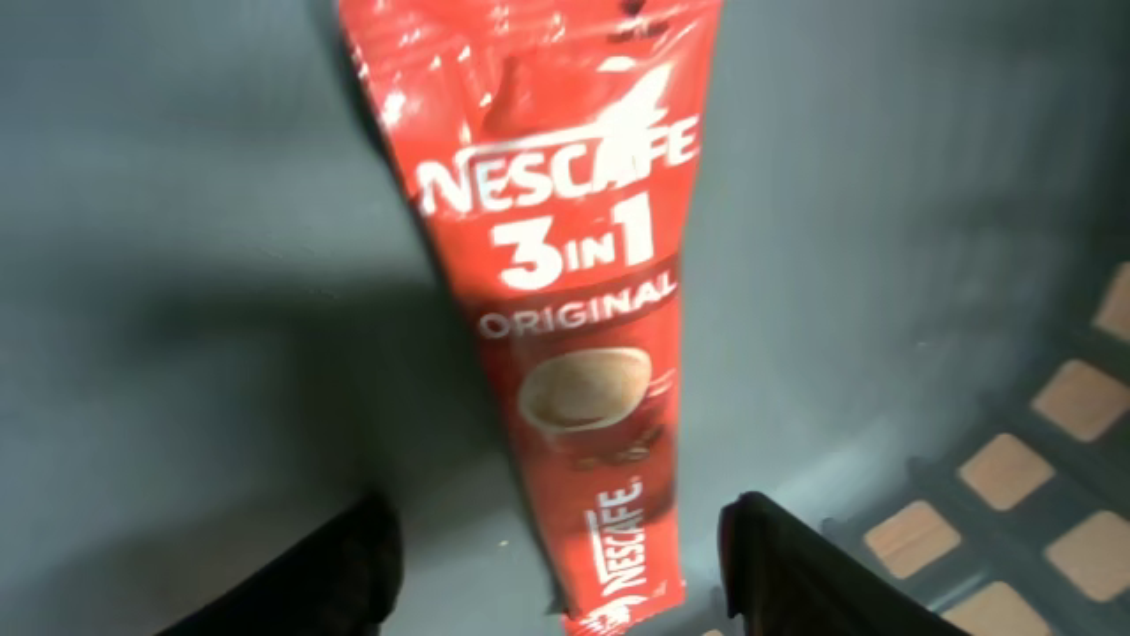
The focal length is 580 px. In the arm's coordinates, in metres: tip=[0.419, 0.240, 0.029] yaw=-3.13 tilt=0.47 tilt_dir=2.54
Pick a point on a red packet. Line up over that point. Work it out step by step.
Red packet: at (539, 94)
Spot straight below the gripper: (559, 517)
Gap right in the picture ≈ 0.000 m
Gap up in the picture ≈ 0.069 m
Picture right, in the arm's axes = (cos(yaw), sin(yaw)) = (cos(-3.13), sin(-3.13)) = (-1.000, -0.012)
Picture up, in the arm's axes = (-sin(yaw), cos(yaw)) = (0.012, -1.000)
Move = gap right * picture right + gap up * picture up = 0.000 * (-1.000, -0.012) + 0.069 * (0.012, -1.000) = (0.001, -0.069) m
New position = tip + move = (0.419, 0.240) + (0.001, -0.069) = (0.420, 0.171) m
Length of the move = sqrt(0.001^2 + (-0.069)^2) = 0.069 m
Already lined up (within 0.02 m)? 0.069 >= 0.02, so no
